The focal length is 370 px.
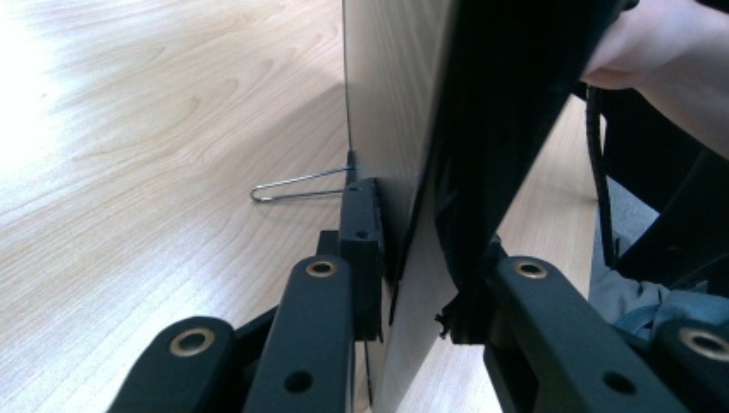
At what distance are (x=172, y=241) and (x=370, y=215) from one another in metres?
0.170

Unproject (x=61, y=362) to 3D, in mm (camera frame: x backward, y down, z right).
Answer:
(-171, 72, -140)

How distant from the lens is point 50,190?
0.214 metres

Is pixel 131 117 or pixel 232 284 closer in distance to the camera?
pixel 232 284

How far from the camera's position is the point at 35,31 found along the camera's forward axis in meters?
0.279

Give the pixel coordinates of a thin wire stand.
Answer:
[296,183]

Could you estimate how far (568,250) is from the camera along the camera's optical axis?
0.336m

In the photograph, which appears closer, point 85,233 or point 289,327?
point 289,327

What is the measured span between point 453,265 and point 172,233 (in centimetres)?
20.1

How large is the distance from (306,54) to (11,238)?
0.281m

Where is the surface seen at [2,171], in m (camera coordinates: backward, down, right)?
(-0.212, -0.020, -0.207)

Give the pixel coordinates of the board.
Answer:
(387,104)

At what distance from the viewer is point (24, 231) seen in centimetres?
19.8

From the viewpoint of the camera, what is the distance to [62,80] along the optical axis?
0.262 m

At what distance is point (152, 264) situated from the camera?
0.209 m

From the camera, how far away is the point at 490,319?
0.080 m

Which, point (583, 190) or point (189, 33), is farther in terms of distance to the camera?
point (583, 190)

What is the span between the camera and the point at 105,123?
25.3cm

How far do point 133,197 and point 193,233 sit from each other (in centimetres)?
4.4
